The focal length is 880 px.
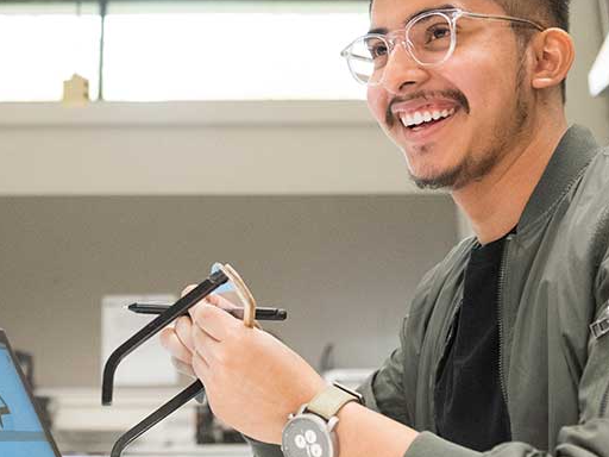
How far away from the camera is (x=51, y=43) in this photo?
5.29 m

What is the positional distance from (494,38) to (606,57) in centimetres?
104

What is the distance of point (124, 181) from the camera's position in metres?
5.01

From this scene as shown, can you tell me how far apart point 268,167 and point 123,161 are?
84 centimetres

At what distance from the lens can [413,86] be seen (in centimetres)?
118

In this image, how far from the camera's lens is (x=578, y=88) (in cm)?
543

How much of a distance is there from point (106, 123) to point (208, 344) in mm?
4384

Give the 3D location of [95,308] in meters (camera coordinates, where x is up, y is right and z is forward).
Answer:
(-0.44, -1.15, 4.75)

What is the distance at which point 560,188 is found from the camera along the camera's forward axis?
1096 mm

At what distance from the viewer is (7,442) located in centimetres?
101

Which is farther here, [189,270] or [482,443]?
[189,270]

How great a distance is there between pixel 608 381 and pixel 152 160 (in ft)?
14.6

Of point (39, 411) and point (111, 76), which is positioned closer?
point (39, 411)

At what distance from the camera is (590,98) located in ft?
17.9

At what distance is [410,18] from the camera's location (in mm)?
1187

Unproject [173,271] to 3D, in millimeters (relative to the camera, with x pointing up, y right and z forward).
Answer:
(-241, -730, 4843)

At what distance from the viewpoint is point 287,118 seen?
516 centimetres

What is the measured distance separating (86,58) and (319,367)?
7.51ft

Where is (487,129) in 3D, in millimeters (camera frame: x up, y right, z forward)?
(126, 229, 1176)

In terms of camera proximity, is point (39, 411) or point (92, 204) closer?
point (39, 411)

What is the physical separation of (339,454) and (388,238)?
421 cm
